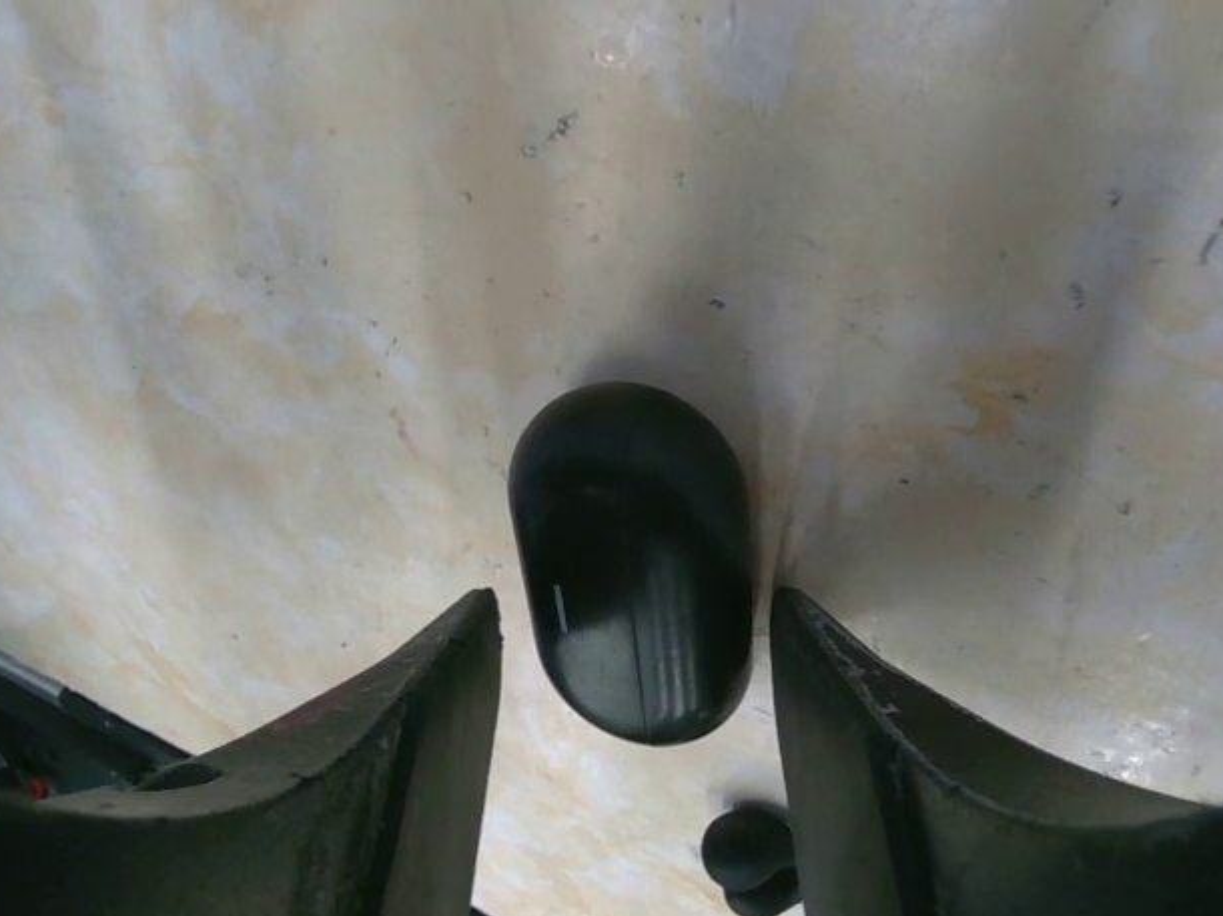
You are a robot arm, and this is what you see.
Width-wise, the glossy black oval charging case comes in at 36 mm.
The object referred to as the glossy black oval charging case is roughly 59 mm long.
Measured from the camera, the glossy black oval charging case is 124 mm away.
